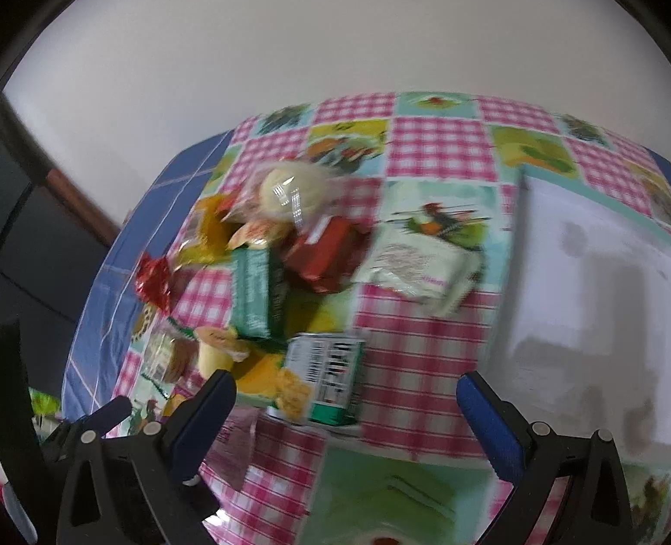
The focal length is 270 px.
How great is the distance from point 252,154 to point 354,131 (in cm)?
16.3

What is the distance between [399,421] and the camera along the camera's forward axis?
15.0 centimetres

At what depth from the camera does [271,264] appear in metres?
0.192

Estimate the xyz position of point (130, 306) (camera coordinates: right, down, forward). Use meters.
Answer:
(-0.297, 0.041, 0.300)

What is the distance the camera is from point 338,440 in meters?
0.153

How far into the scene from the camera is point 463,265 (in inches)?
6.99

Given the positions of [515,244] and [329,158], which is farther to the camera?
[329,158]

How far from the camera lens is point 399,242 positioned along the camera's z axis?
20.2cm

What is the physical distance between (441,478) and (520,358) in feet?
0.314

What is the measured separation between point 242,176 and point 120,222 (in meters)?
1.128

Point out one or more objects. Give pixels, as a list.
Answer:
- white tray (599, 291)

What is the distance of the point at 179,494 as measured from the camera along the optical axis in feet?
0.122

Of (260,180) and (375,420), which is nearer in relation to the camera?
(375,420)

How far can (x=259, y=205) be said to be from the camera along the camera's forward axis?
22.9cm

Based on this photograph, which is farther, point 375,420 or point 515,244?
point 515,244

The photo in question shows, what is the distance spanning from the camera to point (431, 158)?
0.262 meters

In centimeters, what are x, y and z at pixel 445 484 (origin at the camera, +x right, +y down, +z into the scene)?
(6.9, 13.1, 11.7)

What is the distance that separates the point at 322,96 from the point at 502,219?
1.188 feet
